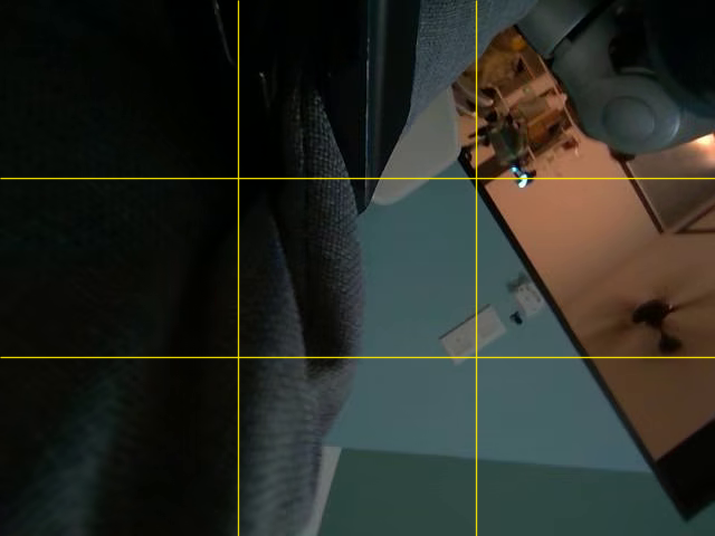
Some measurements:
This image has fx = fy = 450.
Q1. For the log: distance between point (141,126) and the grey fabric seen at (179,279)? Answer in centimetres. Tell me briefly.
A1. Looks like 2.6 cm.

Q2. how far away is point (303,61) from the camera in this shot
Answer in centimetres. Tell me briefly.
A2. Looks like 6.7 cm.

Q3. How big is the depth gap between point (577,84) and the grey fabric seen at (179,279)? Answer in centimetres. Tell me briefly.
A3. That's about 26.9 cm.

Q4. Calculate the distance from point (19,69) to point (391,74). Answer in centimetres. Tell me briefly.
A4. Roughly 5.1 cm in a straight line.

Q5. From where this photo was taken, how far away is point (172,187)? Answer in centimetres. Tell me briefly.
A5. 6.6 cm, roughly.

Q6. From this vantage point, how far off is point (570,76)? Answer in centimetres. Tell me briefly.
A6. Roughly 33.0 cm from the viewpoint.

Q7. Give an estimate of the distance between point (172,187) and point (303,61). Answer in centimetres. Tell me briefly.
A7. Looks like 2.7 cm.

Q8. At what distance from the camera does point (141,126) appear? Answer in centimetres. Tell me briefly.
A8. Roughly 6.8 cm.

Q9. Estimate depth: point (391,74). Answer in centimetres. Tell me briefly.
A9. It's roughly 6.4 cm from the lens.

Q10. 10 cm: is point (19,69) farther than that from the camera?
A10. No

